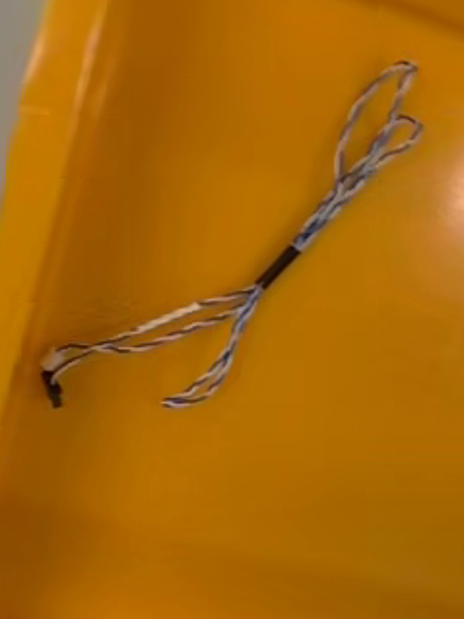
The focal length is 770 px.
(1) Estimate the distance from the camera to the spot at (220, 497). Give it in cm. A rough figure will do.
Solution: 30 centimeters.
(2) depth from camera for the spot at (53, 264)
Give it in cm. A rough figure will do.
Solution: 26 centimeters.
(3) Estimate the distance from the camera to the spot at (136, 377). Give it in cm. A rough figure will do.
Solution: 29 centimeters.
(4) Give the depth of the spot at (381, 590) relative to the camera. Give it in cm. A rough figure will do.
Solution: 32 centimeters.
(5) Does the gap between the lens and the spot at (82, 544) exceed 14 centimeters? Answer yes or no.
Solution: Yes.
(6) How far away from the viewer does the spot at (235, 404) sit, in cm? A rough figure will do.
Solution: 30 centimeters.
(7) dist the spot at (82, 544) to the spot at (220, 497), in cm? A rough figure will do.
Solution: 6 centimeters.
